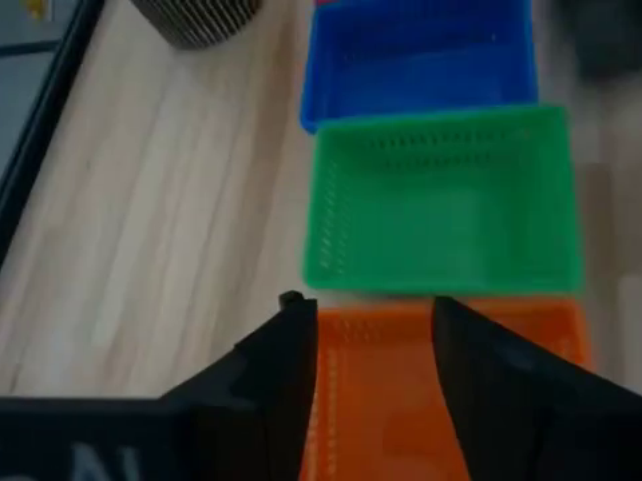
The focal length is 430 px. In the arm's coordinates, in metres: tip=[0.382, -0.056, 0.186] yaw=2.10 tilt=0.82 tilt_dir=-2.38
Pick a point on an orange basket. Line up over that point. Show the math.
Orange basket: at (380, 433)
Where the gripper would land: (433, 399)
Error right in the image ≈ -0.036 m
Error up in the image ≈ -0.020 m
Image right, in the arm's axes = (cos(yaw), sin(yaw)) = (cos(2.10), sin(2.10)) = (-0.505, 0.863)
Image up, in the arm's axes = (-sin(yaw), cos(yaw)) = (-0.863, -0.505)
Move = error right × image right + error up × image up = -0.036 × (-0.505, 0.863) + (-0.020) × (-0.863, -0.505) = (0.035, -0.021) m
Target = tip + move = (0.382, -0.056) + (0.035, -0.021) = (0.417, -0.077) m
Length of the move = √(0.035² + (-0.021)²) = 0.041 m
Lined up to begin with (within 0.02 m)? 0.041 ≥ 0.02, so no
